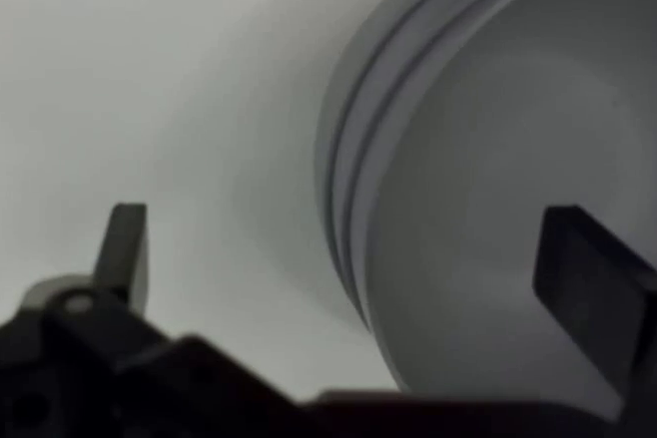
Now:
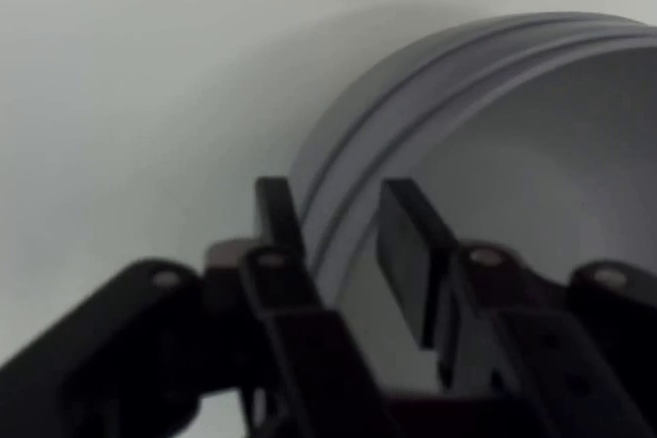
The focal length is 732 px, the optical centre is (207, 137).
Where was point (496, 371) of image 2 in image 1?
on the gripper
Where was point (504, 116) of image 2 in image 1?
[518, 26]
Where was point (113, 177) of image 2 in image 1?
[153, 132]
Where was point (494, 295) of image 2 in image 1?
on the gripper
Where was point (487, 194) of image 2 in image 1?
[511, 103]
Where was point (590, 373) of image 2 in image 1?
on the gripper
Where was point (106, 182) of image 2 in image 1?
[147, 137]
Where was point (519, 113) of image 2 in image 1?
[533, 21]
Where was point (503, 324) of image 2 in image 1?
on the gripper
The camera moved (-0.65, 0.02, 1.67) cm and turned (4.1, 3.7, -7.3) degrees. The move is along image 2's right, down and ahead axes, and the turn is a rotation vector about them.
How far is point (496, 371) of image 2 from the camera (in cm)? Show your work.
Match in image 1: it moves with the camera, so can't triangulate
Estimated depth: about 9.6 cm
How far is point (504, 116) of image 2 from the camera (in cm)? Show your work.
Match in image 1: (518, 26)
Lens distortion: small
Corrected for the turn = (518, 26) rotated by (-4.1, -3.7, 7.3) degrees = (470, 117)
Disparity in x = 470 - 504 = -34 px
Pixels from centre = 470 - 207 = 263 px
Depth = (focal length * move right - pixels from centre * move ahead) / disparity = (732 * (-0.65) - 263 * 1.67) / (-34) = (-475.8 - 439.21) / (-34) = -915.01 / (-34) = 26.9 cm
